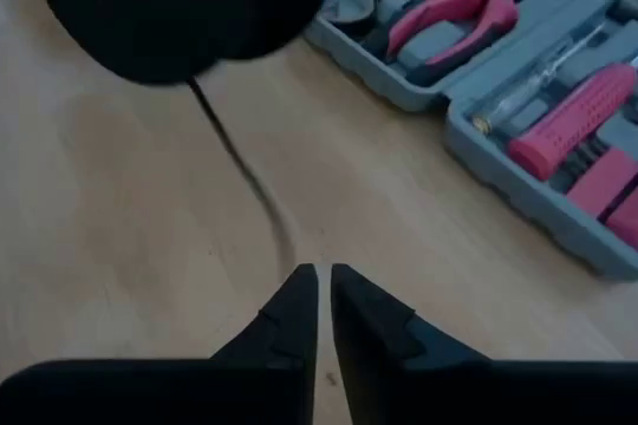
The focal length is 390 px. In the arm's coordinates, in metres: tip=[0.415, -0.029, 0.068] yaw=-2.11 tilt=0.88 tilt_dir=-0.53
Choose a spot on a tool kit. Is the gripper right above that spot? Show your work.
Tool kit: at (539, 66)
Going straight down, the gripper lands at: (312, 335)
Offset right in the picture ≈ 0.133 m
Offset up in the picture ≈ 0.145 m
Picture right, in the arm's axes = (cos(yaw), sin(yaw)) = (cos(-2.11), sin(-2.11)) = (-0.513, -0.858)
Picture up, in the arm's axes = (-sin(yaw), cos(yaw)) = (0.858, -0.513)
Move = offset right × picture right + offset up × picture up = 0.133 × (-0.513, -0.858) + 0.145 × (0.858, -0.513) = (0.056, -0.188) m
Target = tip + move = (0.415, -0.029) + (0.056, -0.188) = (0.471, -0.217) m
Distance to move = √(0.056² + (-0.188)²) = 0.196 m
Lined up (within 0.02 m)? 0.196 ≥ 0.02, so no
